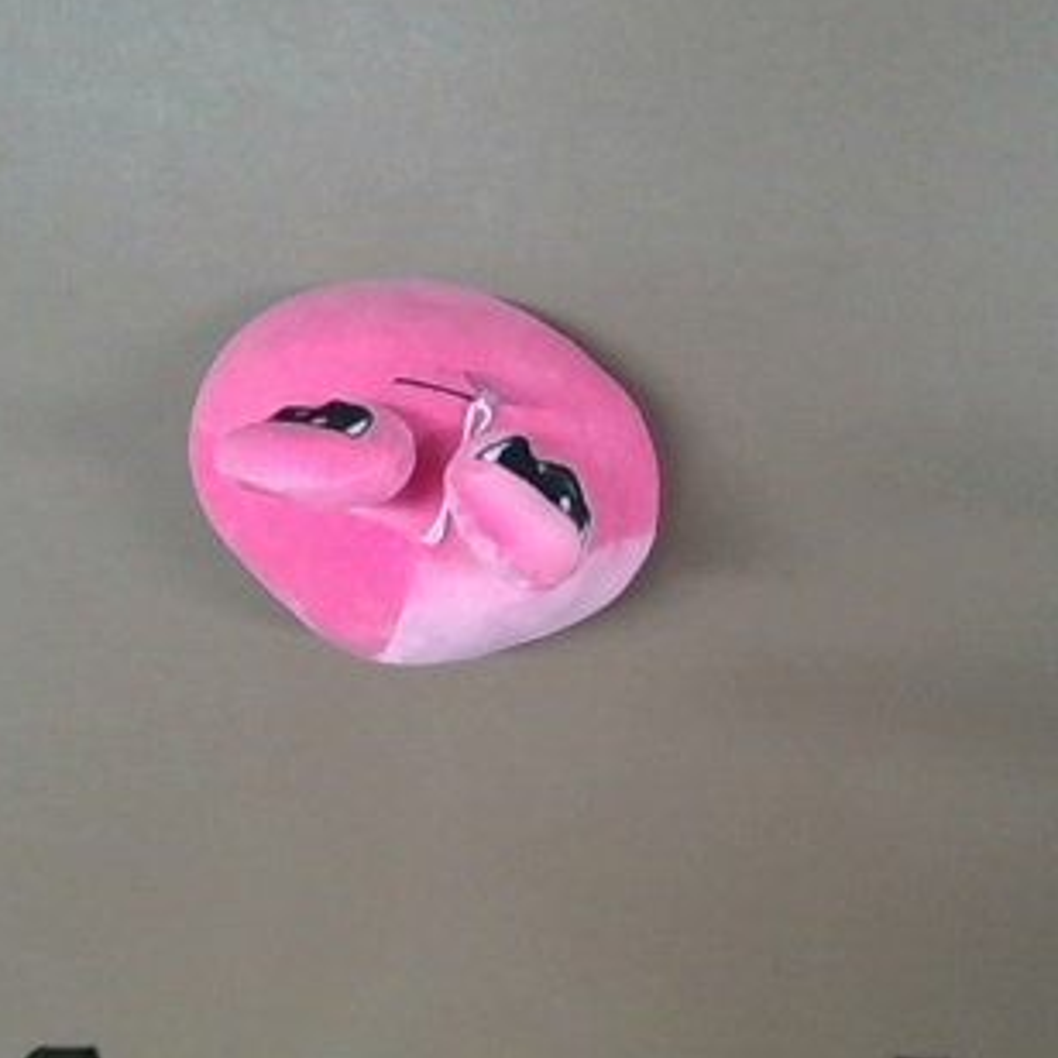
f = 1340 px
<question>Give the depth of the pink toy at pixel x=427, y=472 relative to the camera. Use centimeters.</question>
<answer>Estimated at 45 cm.</answer>
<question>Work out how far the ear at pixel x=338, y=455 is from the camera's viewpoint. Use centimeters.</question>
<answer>It's about 42 cm away.</answer>
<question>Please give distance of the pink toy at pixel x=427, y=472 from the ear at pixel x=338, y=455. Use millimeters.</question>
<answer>The distance is about 44 mm.</answer>
